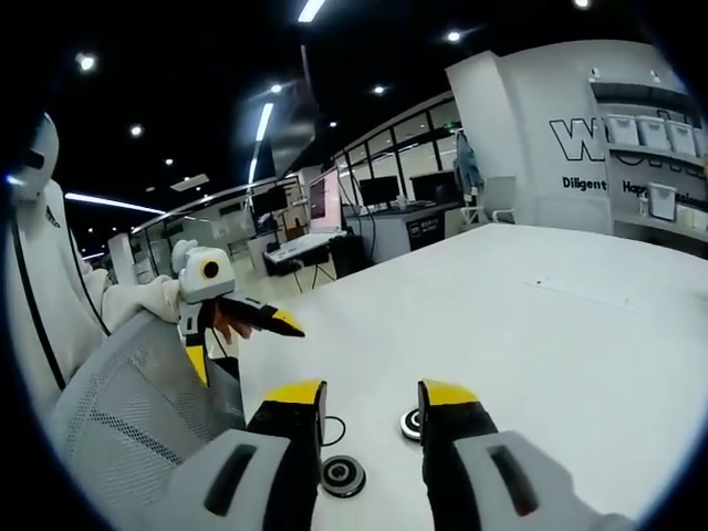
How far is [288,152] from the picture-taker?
750mm

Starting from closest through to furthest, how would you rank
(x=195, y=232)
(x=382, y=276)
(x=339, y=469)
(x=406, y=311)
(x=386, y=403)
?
(x=339, y=469), (x=386, y=403), (x=406, y=311), (x=382, y=276), (x=195, y=232)

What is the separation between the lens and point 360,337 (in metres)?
0.39

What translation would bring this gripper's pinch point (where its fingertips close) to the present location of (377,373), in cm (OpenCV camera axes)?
(1.2, 7.7, 17.2)

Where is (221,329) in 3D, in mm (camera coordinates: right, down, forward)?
(-223, 89, 304)

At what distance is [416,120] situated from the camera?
135.28 inches

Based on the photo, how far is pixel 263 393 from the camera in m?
0.29

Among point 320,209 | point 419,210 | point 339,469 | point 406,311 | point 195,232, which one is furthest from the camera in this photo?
point 195,232

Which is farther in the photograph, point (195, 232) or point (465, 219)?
point (195, 232)

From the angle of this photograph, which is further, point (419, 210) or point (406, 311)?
point (419, 210)

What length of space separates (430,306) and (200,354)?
39.1 cm

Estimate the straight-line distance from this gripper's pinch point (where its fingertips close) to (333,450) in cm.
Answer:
14.4

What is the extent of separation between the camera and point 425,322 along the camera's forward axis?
0.39 metres

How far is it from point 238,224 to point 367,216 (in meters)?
3.51

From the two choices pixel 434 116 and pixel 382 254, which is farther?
pixel 434 116

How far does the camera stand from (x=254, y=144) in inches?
138.38

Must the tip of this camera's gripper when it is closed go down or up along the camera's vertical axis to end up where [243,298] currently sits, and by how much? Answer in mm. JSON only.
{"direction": "up", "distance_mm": 25}

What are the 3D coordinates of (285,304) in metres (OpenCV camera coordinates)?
(-0.214, 0.089, 0.595)

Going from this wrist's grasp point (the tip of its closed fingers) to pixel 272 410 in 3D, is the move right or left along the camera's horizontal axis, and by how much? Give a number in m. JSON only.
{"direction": "left", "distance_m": 0.038}

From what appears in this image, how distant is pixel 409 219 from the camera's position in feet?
7.27

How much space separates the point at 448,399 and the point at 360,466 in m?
0.15

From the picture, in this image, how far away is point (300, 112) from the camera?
0.57 m

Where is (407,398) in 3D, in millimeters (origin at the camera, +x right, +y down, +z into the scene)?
(49, 150, 243)

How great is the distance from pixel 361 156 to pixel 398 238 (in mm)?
3426

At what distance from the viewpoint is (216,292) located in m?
0.27

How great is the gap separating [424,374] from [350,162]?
17.862ft

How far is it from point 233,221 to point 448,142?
14.977 feet
